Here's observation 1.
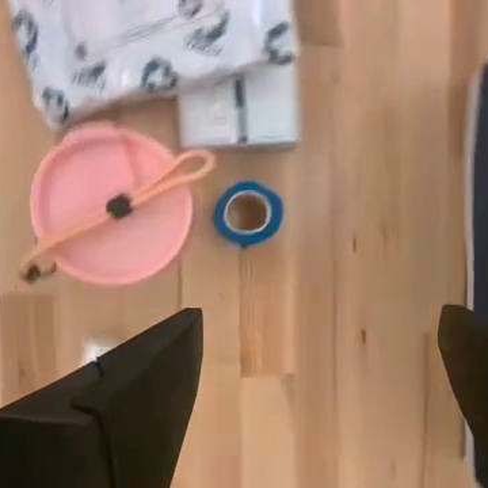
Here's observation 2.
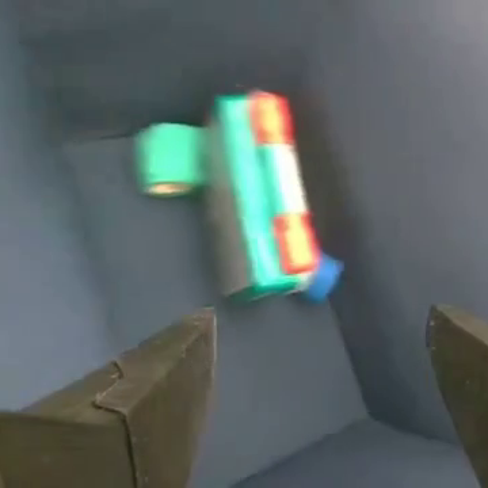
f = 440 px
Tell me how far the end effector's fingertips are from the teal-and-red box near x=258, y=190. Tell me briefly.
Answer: Around 0.208 meters to the teal-and-red box near x=258, y=190.
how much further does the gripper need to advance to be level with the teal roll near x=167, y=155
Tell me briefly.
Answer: Around 0.287 meters to go.
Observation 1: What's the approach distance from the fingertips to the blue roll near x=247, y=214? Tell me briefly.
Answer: 0.205 meters.
